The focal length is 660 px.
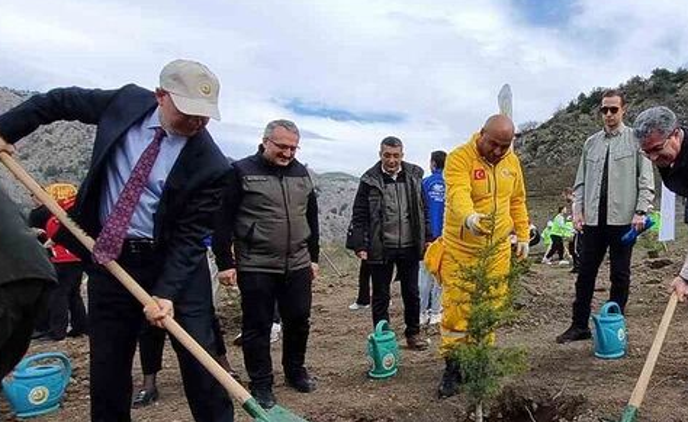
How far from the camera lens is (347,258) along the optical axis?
17559mm

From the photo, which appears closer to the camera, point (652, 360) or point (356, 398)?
point (652, 360)

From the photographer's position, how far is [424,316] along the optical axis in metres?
7.62

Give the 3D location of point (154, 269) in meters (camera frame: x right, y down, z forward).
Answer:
(-0.88, 0.27, 3.20)

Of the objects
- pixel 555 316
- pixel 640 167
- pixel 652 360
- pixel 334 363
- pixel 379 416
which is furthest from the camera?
pixel 555 316

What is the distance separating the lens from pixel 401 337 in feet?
22.9

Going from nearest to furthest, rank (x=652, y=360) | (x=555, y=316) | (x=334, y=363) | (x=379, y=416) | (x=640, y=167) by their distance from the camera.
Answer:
(x=652, y=360) < (x=379, y=416) < (x=640, y=167) < (x=334, y=363) < (x=555, y=316)

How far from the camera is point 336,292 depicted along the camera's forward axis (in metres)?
11.5

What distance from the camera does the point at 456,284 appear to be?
4.02 metres

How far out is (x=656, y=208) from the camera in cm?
1742

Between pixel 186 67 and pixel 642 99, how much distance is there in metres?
43.4

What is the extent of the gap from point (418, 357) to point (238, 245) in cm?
218

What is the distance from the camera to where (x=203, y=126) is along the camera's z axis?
3.19 metres

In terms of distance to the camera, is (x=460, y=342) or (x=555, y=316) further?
(x=555, y=316)

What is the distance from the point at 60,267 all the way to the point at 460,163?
15.9 ft

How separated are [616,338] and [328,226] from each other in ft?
76.3

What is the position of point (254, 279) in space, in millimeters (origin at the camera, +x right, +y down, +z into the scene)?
(-594, 460, 4557)

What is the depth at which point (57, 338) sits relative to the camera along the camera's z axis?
26.1 ft

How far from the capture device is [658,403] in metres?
4.02

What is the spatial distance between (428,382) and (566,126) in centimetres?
4038

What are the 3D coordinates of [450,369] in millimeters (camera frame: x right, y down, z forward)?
(727, 1069, 4463)

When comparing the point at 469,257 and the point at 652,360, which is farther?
the point at 469,257

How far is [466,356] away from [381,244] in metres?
2.54
